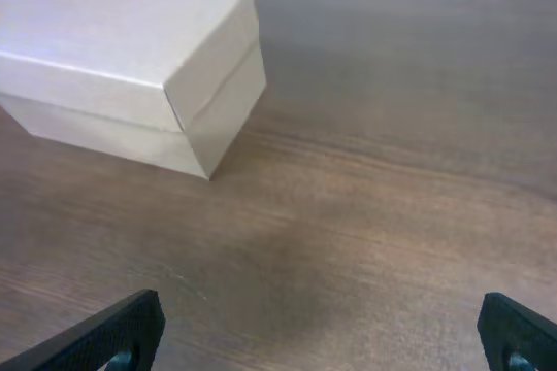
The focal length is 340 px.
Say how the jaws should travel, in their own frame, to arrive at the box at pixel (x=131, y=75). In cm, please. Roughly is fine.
12 cm left / 5 cm up / 15 cm forward
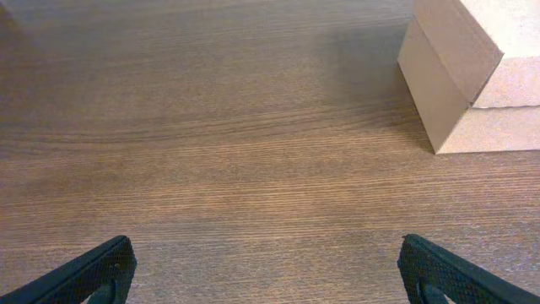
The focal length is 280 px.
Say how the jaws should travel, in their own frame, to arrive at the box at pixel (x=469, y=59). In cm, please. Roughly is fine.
14 cm right / 5 cm up / 12 cm forward
